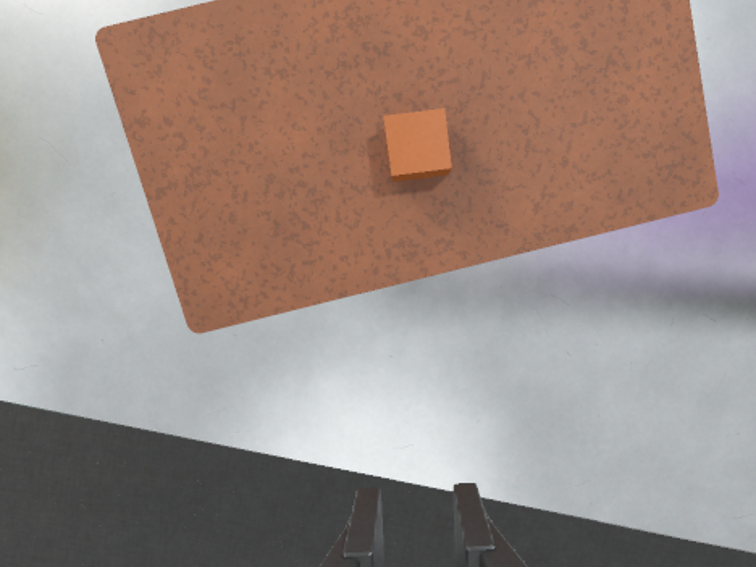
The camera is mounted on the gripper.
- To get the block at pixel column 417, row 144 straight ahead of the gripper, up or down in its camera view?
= up
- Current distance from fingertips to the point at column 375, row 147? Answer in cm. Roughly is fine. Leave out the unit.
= 34
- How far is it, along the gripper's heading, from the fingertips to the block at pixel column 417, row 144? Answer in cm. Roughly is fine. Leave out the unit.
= 27
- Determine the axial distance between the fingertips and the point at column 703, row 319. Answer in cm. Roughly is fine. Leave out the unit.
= 30
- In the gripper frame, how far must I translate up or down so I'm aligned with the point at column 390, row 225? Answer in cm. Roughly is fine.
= up: 10
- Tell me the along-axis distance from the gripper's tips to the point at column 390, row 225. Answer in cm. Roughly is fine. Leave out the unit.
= 30
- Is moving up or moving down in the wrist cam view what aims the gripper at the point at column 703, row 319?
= up
